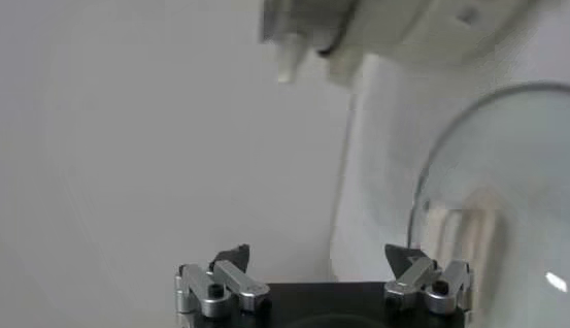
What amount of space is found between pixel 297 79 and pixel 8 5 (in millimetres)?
513

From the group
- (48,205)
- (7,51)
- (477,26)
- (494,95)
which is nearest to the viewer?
(477,26)

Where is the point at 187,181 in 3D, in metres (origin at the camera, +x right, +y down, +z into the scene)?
(-0.201, 0.035, 0.707)

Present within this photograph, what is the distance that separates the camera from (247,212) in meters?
0.736

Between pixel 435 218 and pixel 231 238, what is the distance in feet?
1.790

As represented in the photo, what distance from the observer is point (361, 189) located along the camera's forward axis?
0.601 meters

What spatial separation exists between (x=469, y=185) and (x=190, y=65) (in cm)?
53.1

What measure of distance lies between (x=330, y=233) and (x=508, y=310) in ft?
1.621

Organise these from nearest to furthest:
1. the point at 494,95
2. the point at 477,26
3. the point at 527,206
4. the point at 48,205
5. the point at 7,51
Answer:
the point at 527,206 → the point at 477,26 → the point at 494,95 → the point at 7,51 → the point at 48,205

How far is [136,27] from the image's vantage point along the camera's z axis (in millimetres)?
630

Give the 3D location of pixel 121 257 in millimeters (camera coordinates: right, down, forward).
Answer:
(-349, 199, 729)

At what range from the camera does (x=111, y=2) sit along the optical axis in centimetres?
61.7

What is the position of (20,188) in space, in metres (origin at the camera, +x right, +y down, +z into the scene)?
(-0.513, 0.047, 0.671)

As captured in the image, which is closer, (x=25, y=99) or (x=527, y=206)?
(x=527, y=206)

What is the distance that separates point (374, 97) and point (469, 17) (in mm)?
316

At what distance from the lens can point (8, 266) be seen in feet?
2.310

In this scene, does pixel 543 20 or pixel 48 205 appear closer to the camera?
pixel 543 20

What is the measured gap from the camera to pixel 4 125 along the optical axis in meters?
0.642

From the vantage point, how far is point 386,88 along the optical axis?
54.8cm

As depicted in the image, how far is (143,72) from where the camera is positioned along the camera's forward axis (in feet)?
2.132

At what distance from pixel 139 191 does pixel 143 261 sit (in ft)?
0.522

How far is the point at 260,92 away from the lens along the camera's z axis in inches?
26.85

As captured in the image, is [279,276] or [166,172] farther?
[279,276]
